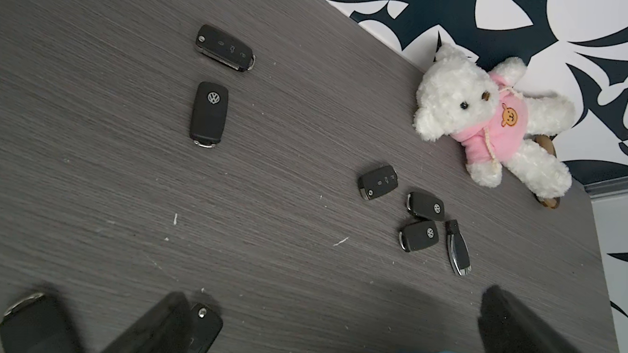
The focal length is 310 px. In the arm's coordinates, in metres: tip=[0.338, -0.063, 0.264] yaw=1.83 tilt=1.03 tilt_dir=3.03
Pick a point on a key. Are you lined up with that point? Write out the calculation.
Key: at (204, 323)
Going straight down, the gripper lands at: (191, 303)
Gap right in the image ≈ 0.011 m
Gap up in the image ≈ -0.015 m
Image right, in the arm's axes = (cos(yaw), sin(yaw)) = (cos(1.83), sin(1.83)) = (-0.256, 0.967)
Image up, in the arm's axes = (-sin(yaw), cos(yaw)) = (-0.967, -0.256)
Move = gap right * image right + gap up * image up = 0.011 * (-0.256, 0.967) + (-0.015) * (-0.967, -0.256) = (0.012, 0.014) m
New position = tip + move = (0.338, -0.063) + (0.012, 0.014) = (0.350, -0.049) m
Distance to move = sqrt(0.012^2 + 0.014^2) = 0.018 m
Lined up (within 0.02 m)? 0.018 < 0.02, so yes
